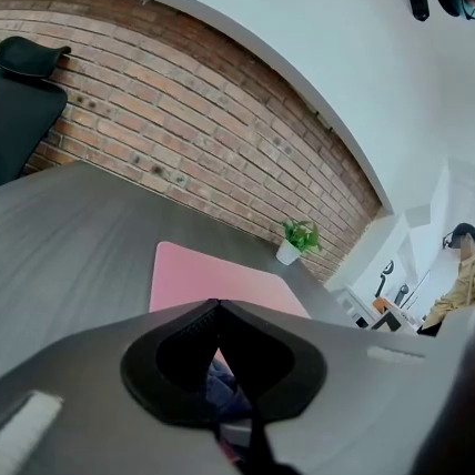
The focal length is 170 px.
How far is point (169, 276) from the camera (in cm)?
30.5
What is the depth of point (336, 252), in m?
1.123
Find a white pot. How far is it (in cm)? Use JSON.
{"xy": [289, 252], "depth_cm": 70.2}
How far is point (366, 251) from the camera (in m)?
1.064
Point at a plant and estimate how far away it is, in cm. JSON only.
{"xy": [301, 234], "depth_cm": 70.9}
